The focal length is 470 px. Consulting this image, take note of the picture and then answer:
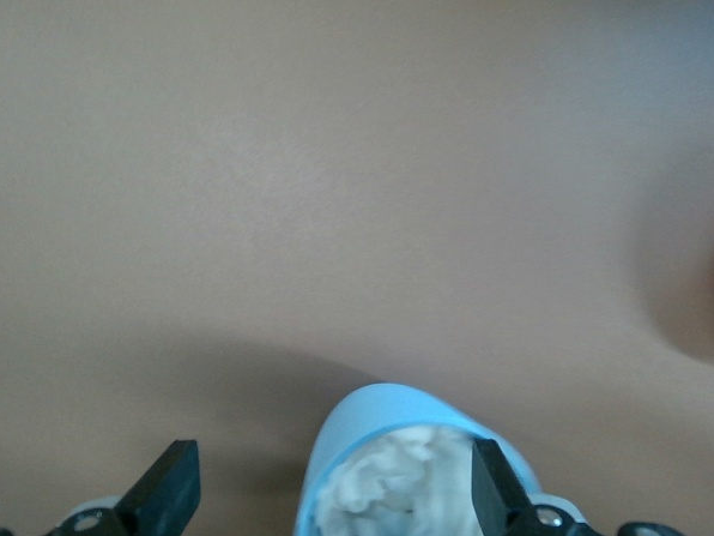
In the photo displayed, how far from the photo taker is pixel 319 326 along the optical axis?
25.0 centimetres

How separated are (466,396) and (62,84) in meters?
0.269

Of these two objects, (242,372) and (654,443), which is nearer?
(242,372)

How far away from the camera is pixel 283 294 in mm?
248

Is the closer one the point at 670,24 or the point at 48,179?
the point at 48,179

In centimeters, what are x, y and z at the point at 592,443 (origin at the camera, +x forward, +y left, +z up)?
(26.2, -13.6, -10.1)

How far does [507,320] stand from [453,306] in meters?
0.032

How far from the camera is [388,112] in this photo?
256 millimetres

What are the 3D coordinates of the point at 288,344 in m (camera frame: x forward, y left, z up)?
(0.248, 0.037, -0.041)

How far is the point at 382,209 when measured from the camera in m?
0.254

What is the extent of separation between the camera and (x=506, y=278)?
260mm

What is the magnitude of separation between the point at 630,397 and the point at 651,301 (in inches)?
2.26

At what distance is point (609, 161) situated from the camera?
0.876ft

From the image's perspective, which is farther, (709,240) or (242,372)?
(709,240)

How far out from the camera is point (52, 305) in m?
0.237

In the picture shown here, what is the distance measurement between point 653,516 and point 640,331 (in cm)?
10.8

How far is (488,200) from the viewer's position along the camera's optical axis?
260mm

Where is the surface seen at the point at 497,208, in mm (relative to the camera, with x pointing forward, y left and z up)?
(260, -79, 34)

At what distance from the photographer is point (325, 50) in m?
0.253

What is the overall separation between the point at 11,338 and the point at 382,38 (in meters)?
0.250

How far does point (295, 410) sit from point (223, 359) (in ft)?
0.154
